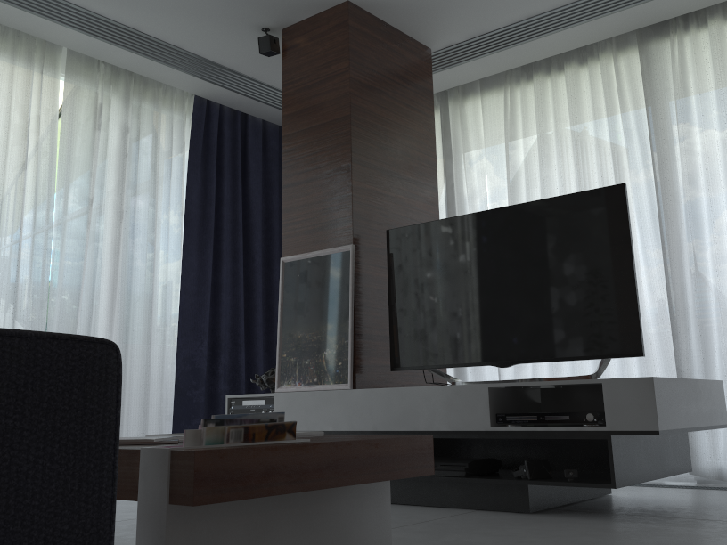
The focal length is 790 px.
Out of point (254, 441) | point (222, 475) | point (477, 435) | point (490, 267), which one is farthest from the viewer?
point (490, 267)

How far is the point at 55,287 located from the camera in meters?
4.45

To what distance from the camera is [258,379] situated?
450cm

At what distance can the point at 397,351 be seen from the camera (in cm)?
385

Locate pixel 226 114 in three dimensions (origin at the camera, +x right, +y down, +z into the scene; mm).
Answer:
(-988, -1141, 5605)

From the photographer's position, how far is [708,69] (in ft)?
14.4

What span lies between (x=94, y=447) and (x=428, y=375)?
136 inches

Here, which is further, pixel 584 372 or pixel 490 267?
pixel 584 372

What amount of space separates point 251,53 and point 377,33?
2.90 feet

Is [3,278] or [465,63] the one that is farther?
[465,63]

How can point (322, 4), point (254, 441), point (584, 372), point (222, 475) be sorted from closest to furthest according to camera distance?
point (222, 475), point (254, 441), point (322, 4), point (584, 372)

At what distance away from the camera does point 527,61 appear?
497cm

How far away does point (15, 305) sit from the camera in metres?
4.22

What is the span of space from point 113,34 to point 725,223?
3579mm

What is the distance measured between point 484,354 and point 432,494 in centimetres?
64

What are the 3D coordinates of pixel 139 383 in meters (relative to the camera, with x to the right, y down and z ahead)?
(-1.36, 0.67, 4.82)

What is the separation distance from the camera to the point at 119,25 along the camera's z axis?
4336mm

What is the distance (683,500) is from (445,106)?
304cm

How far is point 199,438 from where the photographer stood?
1.65 m

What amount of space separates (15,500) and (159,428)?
423cm

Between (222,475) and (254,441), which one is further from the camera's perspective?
(254,441)

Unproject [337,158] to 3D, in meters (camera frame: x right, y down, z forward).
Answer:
(-0.14, -0.59, 4.05)

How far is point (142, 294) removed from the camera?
4913 millimetres
